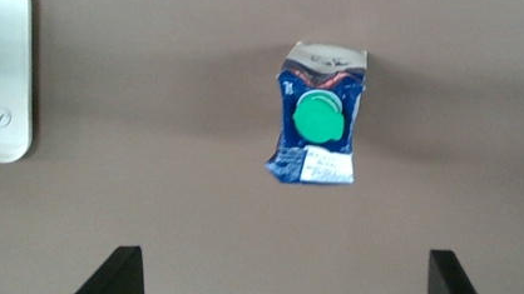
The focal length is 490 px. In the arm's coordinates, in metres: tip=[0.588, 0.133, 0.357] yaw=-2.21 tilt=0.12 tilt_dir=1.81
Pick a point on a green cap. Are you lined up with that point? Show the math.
Green cap: at (317, 118)
Spot straight below the gripper: (324, 116)
Offset right in the image: about -0.005 m
Offset up in the image: about -0.001 m
Image right, in the arm's axes = (cos(yaw), sin(yaw)) = (cos(-2.21), sin(-2.21)) = (-0.597, -0.803)
Image up, in the arm's axes = (-sin(yaw), cos(yaw)) = (0.803, -0.597)
Move = offset right * image right + offset up * image up = -0.005 * (-0.597, -0.803) + (-0.001) * (0.803, -0.597) = (0.002, 0.005) m
New position = tip + move = (0.588, 0.133) + (0.002, 0.005) = (0.590, 0.138) m
Distance to move = sqrt(0.002^2 + 0.005^2) = 0.005 m
Lined up (within 0.02 m)? 0.005 < 0.02, so yes
